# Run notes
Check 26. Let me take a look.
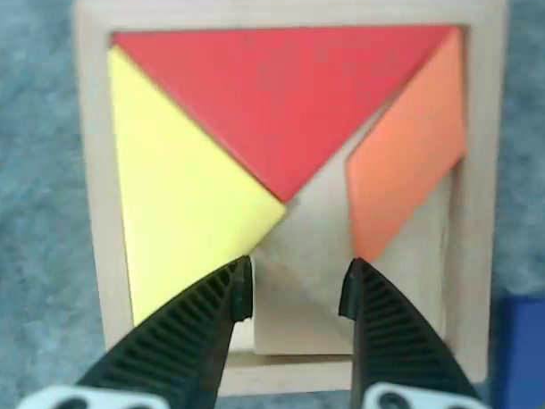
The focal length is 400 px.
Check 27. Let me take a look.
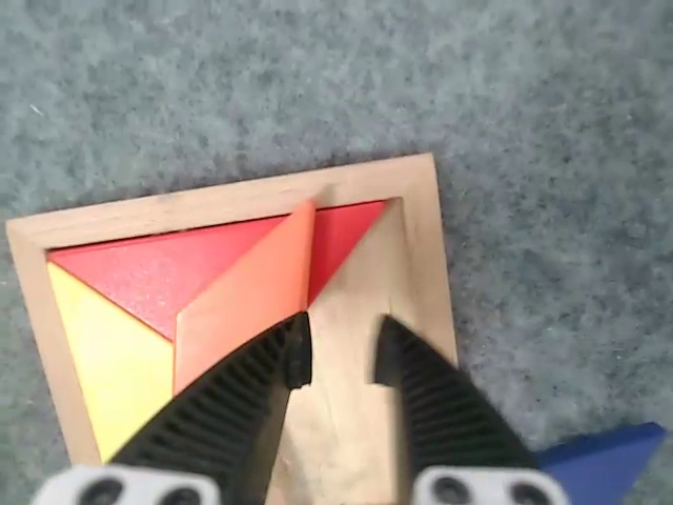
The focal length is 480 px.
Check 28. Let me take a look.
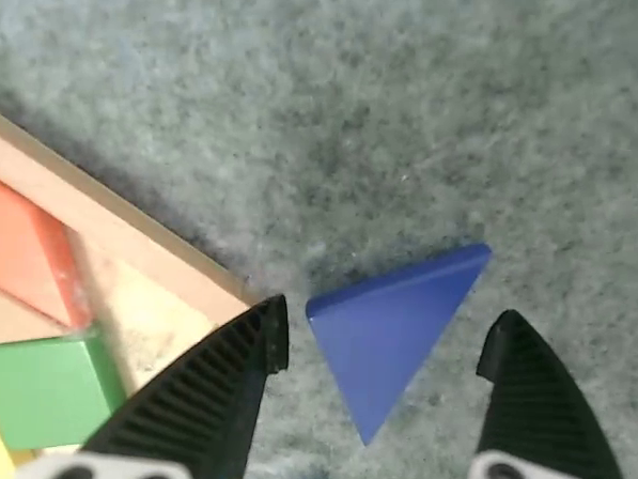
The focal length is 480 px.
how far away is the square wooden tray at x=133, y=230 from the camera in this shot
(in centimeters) Approximately 11.5 cm
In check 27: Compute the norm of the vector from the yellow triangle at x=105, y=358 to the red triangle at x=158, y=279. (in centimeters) Approximately 3.1 cm
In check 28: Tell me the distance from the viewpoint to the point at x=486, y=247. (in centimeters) Approximately 12.1 cm
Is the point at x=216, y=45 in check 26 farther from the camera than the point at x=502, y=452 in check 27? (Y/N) Y
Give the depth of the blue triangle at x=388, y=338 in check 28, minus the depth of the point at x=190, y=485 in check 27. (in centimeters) 5.5 cm
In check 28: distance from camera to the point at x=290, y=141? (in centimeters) Approximately 11.4 cm
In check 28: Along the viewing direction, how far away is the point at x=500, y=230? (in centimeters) Approximately 12.3 cm
